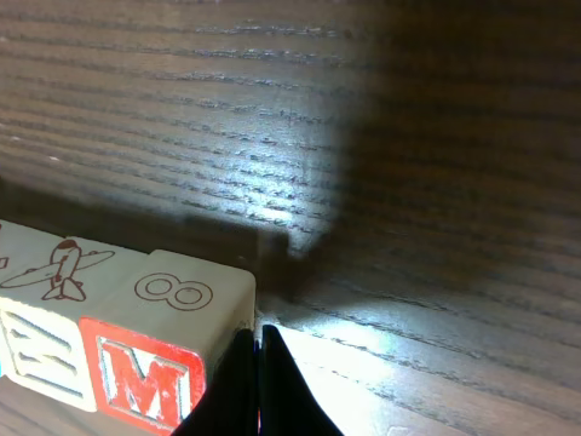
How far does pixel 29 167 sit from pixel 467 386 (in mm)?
130

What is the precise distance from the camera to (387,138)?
7.9 centimetres

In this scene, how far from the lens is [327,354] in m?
0.105

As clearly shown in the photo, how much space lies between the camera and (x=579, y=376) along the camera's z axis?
0.291 feet

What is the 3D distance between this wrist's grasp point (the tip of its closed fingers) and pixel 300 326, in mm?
17

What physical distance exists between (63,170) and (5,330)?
1.73 inches

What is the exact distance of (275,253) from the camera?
0.096 meters

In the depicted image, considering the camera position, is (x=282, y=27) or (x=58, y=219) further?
(x=58, y=219)

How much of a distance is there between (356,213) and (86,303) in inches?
2.56

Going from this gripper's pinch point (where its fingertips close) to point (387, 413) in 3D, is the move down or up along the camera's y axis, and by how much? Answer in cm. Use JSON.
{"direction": "down", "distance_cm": 1.7}

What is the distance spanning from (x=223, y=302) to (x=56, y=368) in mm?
45

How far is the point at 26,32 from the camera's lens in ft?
0.294

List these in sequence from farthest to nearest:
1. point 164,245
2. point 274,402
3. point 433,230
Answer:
1. point 164,245
2. point 433,230
3. point 274,402

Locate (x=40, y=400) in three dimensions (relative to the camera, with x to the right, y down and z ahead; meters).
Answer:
(-0.106, 0.078, 0.156)

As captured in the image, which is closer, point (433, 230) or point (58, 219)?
point (433, 230)

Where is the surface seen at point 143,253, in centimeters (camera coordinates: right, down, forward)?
(-4.1, 1.0, 10.7)

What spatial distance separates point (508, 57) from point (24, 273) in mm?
115

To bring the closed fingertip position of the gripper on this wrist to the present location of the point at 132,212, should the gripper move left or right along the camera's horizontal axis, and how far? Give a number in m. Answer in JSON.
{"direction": "left", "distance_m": 0.033}

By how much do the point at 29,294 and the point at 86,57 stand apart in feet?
0.191

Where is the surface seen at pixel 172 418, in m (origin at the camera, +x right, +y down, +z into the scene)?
(-0.026, 0.044, 0.084)

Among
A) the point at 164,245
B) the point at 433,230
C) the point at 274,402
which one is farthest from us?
the point at 164,245

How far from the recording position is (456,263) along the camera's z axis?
3.37 inches

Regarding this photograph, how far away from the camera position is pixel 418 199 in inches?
3.24

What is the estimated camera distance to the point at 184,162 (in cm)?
9.3

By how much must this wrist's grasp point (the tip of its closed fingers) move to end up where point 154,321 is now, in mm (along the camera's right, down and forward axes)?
(-19, -12, -12)

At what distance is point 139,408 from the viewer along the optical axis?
8.6 centimetres

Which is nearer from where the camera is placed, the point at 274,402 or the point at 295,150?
the point at 274,402
